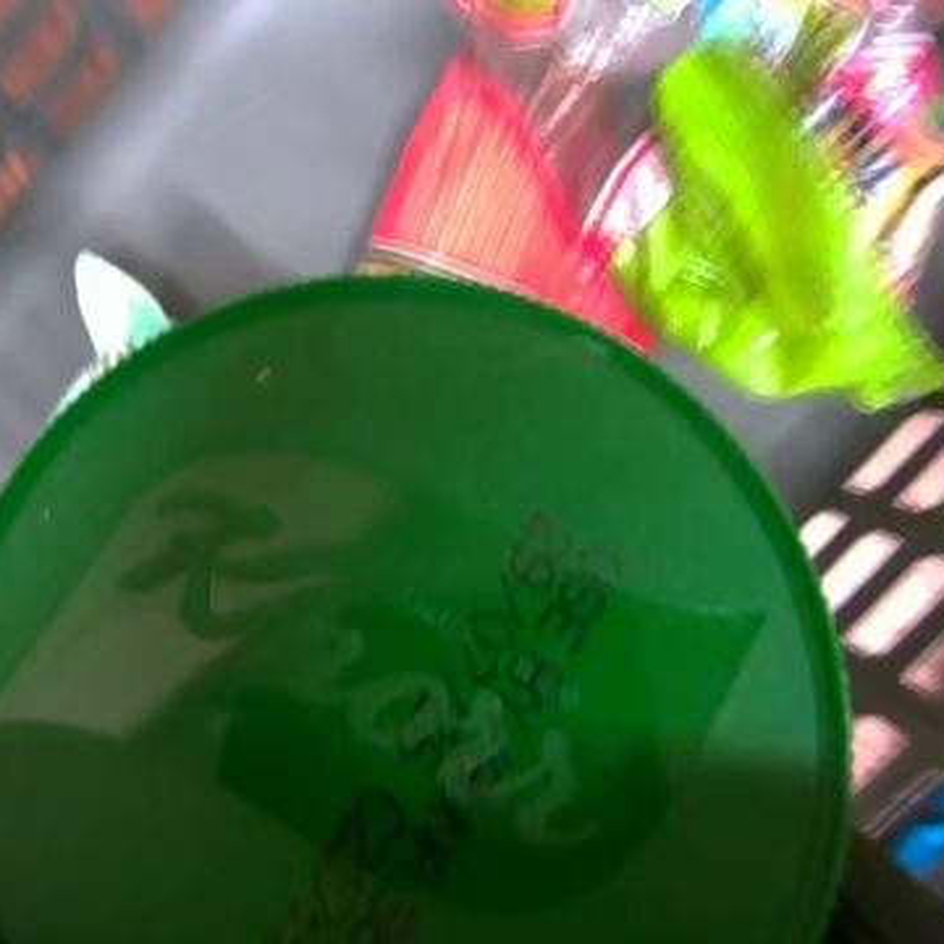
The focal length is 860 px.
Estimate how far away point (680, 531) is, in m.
0.06
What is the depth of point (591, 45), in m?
0.18
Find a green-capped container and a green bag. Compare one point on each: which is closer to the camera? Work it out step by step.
Green-capped container: at (392, 680), depth ≈ 6.1 cm
Green bag: at (748, 271), depth ≈ 18.2 cm
Compare the depths: 6.1 < 18.2
Answer: green-capped container
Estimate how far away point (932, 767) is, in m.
0.13
